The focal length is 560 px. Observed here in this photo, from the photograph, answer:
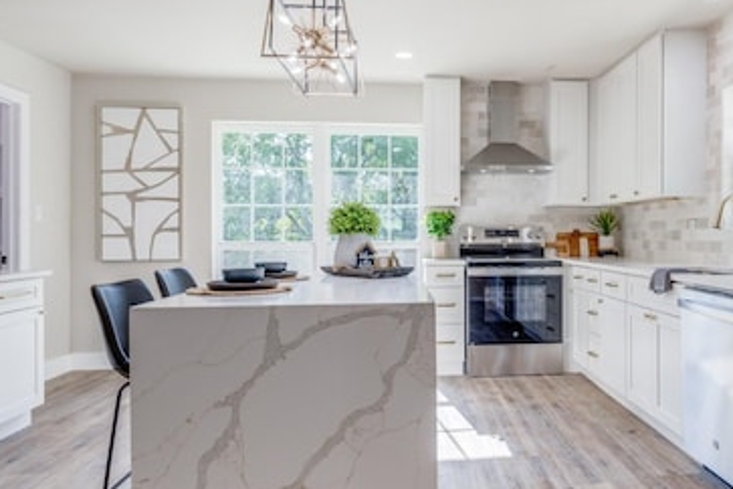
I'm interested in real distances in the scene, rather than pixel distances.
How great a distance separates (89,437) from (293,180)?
262 cm

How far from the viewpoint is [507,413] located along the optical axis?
3.47m

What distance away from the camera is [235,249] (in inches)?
210

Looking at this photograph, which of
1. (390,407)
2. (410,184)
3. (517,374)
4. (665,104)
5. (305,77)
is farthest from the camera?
(410,184)

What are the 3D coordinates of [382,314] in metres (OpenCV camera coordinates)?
(0.06, 0.21, 1.75)

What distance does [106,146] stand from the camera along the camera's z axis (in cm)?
525

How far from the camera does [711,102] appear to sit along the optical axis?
3330 millimetres

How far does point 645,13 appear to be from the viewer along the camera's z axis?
323 centimetres

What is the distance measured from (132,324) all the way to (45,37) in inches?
133

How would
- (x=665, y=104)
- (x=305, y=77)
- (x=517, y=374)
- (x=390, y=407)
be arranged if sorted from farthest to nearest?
(x=517, y=374) → (x=665, y=104) → (x=305, y=77) → (x=390, y=407)

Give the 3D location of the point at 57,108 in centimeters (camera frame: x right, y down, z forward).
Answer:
(-244, -111, 510)

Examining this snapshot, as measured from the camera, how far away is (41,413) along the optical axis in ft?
13.2

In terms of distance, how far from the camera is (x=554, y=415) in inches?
133

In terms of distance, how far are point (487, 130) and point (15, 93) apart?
3.65 metres

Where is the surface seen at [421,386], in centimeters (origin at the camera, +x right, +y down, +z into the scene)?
(18, 44, 175)

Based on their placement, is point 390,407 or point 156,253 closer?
point 390,407

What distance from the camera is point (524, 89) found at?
16.7 feet

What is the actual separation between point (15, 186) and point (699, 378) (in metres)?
4.76

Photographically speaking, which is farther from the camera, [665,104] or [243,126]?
[243,126]

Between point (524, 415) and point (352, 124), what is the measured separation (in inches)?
117

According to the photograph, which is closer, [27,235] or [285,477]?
[285,477]

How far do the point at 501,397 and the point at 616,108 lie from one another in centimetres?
241

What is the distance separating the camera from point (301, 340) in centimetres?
176
